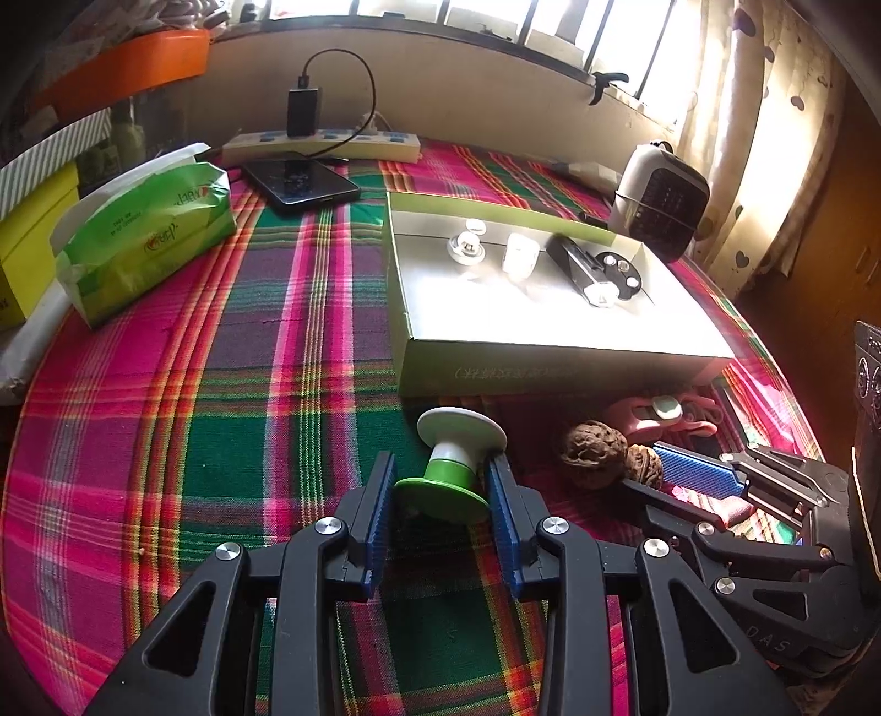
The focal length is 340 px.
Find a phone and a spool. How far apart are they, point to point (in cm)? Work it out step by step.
Phone: pixel (295, 185), depth ~ 25.2 cm
Spool: pixel (460, 436), depth ~ 11.5 cm
Gap in the image plane ~ 23.6 cm
Depth gap = 25.2 - 11.5 = 13.7 cm
Distance = sqrt(gap in the image plane**2 + depth gap**2) = sqrt(23.6**2 + 13.7**2) = 27.3 cm
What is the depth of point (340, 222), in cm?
23.4
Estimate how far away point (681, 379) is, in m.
0.191
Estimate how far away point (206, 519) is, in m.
0.097
